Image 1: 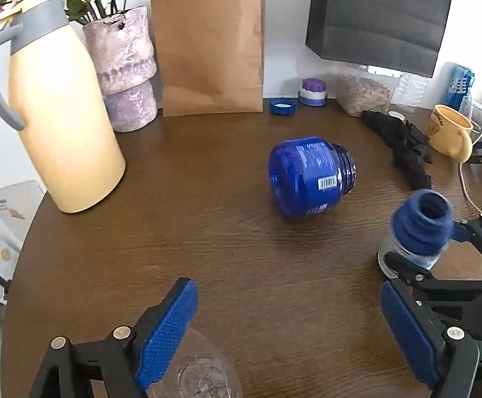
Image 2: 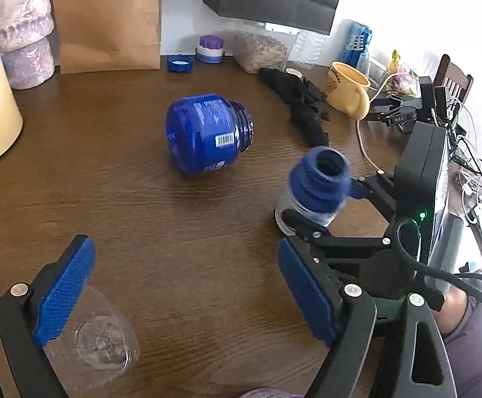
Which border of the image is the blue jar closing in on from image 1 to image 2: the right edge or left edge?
left edge

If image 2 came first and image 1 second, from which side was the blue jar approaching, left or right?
left

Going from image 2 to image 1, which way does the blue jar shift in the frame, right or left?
right

